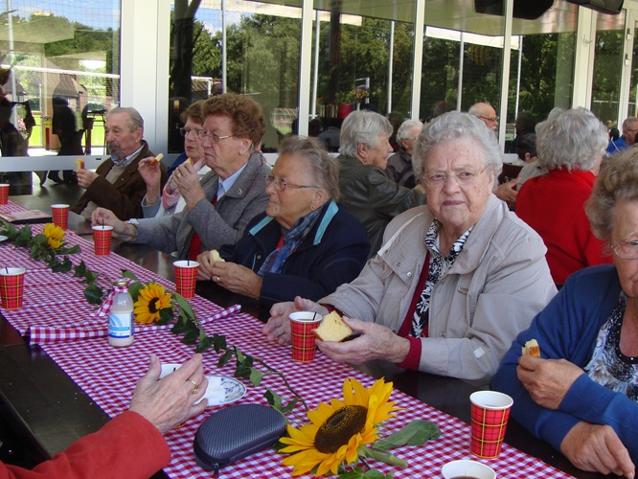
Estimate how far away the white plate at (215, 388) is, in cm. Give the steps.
Endpoints: (159, 375), (242, 397)
True size ≈ 19.4 cm
Size in the image = √((242 - 159)² + (397 - 375)²) = 86 px
Focal length ≈ 720 px
Distance = focal length × true size / size in the image = 720 × 19.4 / 86 = 162.4 cm
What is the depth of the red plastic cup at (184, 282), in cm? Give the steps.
Endpoints: (186, 260), (186, 299)
True size ≈ 13.7 cm
Size in the image = 299 - 260 = 39 px
Distance = focal length × true size / size in the image = 720 × 13.7 / 39 = 252.9 cm
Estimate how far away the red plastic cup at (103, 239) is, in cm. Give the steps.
Endpoints: (102, 225), (103, 256)
True size ≈ 13.9 cm
Size in the image = √((103 - 102)² + (256 - 225)²) = 31 px
Distance = focal length × true size / size in the image = 720 × 13.9 / 31 = 322.8 cm
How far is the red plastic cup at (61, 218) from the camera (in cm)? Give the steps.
Endpoints: (63, 204), (63, 230)
True size ≈ 13.8 cm
Size in the image = 230 - 204 = 26 px
Distance = focal length × true size / size in the image = 720 × 13.8 / 26 = 382.2 cm
